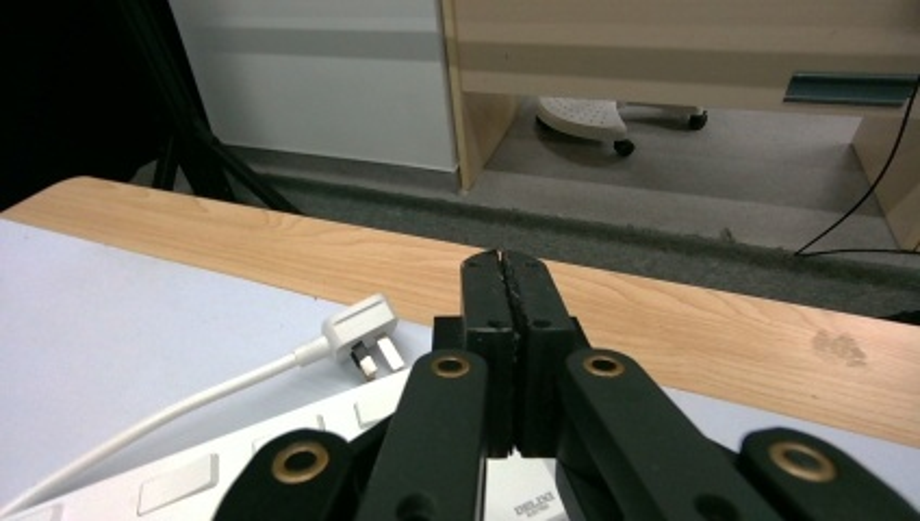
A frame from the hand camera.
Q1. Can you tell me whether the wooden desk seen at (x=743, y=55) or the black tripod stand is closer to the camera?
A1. The wooden desk.

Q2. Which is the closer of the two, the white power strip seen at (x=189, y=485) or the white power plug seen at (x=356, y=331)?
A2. The white power strip.

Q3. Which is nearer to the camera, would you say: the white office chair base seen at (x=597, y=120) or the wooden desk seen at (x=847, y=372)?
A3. The wooden desk.

